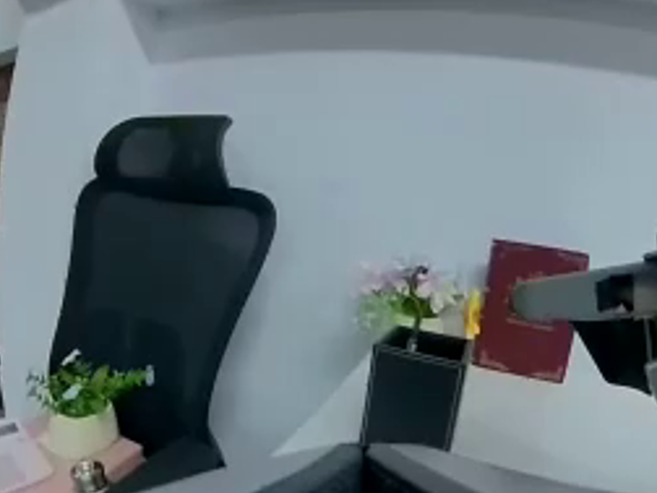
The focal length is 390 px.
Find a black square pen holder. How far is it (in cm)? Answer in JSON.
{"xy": [415, 387], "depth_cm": 34.1}
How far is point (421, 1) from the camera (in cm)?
71.8
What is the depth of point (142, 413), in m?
0.66
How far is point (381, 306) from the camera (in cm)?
65.0
